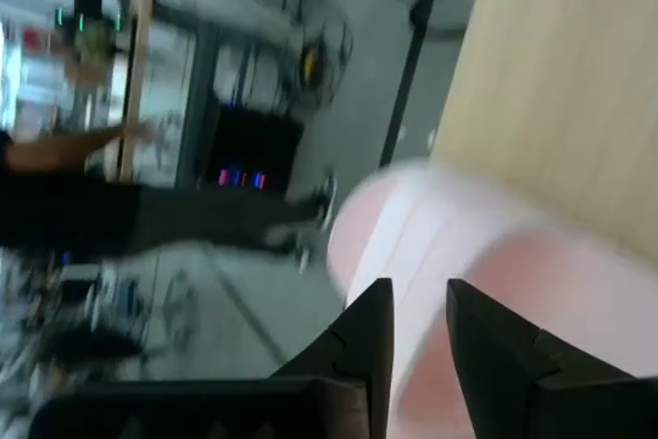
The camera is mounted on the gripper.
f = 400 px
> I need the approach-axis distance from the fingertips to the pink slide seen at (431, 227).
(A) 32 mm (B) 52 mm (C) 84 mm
(B) 52 mm
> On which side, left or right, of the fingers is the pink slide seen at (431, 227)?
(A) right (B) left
(A) right
